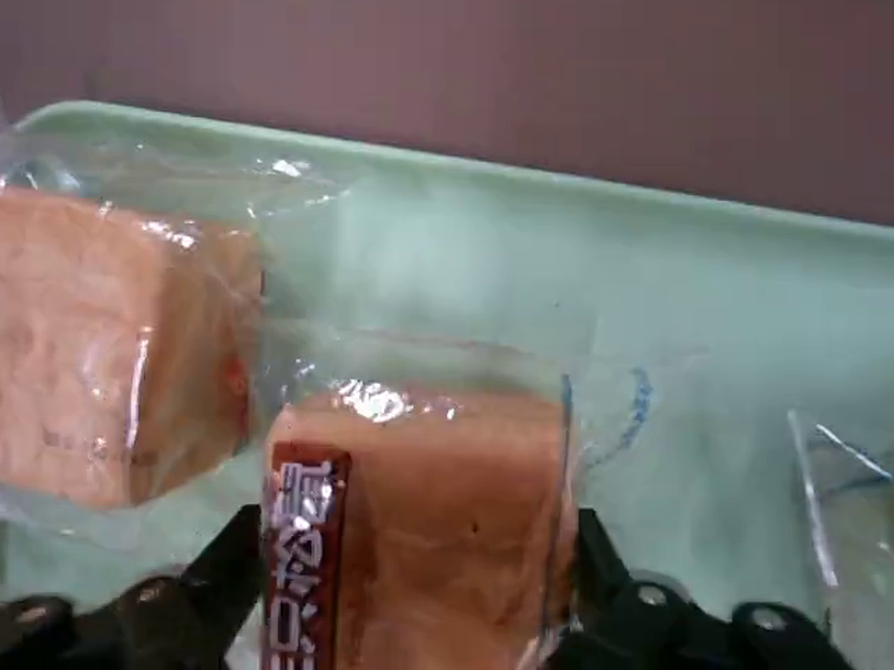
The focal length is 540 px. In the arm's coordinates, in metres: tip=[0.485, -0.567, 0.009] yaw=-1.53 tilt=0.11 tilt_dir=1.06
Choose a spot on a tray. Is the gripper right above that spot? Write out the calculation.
Tray: at (768, 300)
Spot straight below the gripper: (420, 518)
Error right in the image ≈ 0.096 m
Error up in the image ≈ 0.063 m
Image right, in the arm's axes = (cos(yaw), sin(yaw)) = (cos(-1.53), sin(-1.53)) = (0.041, -0.999)
Image up, in the arm's axes = (-sin(yaw), cos(yaw)) = (0.999, 0.041)
Move = error right × image right + error up × image up = 0.096 × (0.041, -0.999) + 0.063 × (0.999, 0.041) = (0.067, -0.093) m
New position = tip + move = (0.485, -0.567) + (0.067, -0.093) = (0.552, -0.660) m
Distance to move = √(0.067² + (-0.093)²) = 0.115 m
Lined up (within 0.02 m)? 0.115 ≥ 0.02, so no
